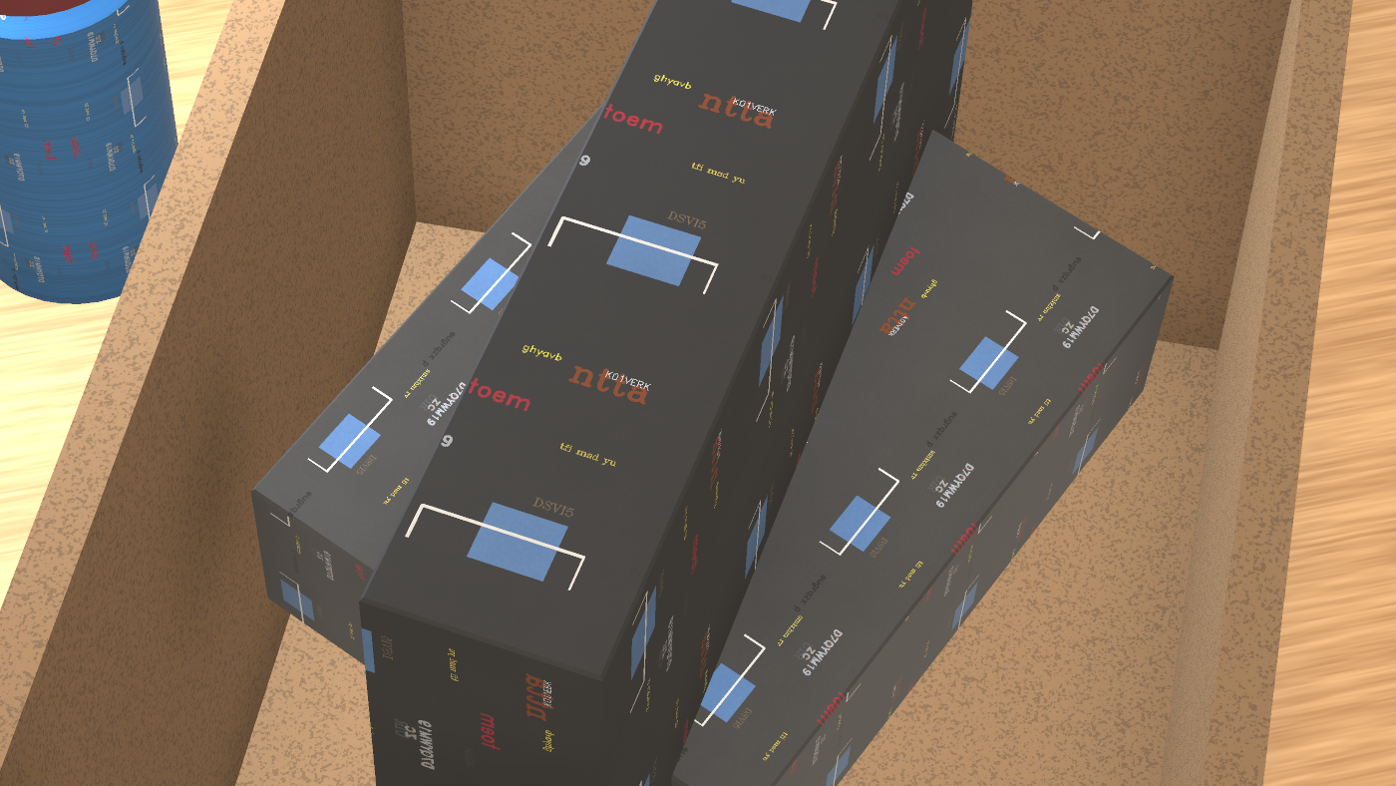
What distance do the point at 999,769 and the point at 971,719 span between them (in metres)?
0.019

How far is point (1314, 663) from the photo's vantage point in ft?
3.689

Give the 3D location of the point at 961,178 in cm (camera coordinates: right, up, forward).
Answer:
(7.4, 6.0, 101.0)

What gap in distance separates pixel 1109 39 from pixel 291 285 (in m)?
0.258

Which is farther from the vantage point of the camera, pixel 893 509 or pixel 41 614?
pixel 893 509

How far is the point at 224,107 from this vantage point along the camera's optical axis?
96.3 cm

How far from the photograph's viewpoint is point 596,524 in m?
0.805

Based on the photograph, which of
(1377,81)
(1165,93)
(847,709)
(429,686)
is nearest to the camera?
(429,686)

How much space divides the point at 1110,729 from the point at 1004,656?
0.133 ft

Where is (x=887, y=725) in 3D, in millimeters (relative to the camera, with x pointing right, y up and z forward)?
(58, -101, 1104)

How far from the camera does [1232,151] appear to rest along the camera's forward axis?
1123mm

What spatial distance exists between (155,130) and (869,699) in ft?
1.116

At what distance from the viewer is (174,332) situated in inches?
36.49

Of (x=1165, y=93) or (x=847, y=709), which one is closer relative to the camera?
(x=847, y=709)

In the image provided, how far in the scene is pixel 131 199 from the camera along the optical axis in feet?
3.837

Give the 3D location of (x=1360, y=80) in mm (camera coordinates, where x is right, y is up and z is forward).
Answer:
(234, 110, 1278)

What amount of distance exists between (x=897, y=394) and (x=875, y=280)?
36 millimetres

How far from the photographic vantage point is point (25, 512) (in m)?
1.152

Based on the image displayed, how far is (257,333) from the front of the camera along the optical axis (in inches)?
40.15

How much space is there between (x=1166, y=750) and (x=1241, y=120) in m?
0.194

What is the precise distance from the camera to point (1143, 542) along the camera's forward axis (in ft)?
3.768

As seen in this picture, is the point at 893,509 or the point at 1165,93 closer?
the point at 893,509

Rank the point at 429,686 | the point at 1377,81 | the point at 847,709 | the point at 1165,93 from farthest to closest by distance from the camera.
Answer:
the point at 1377,81 > the point at 1165,93 > the point at 847,709 > the point at 429,686
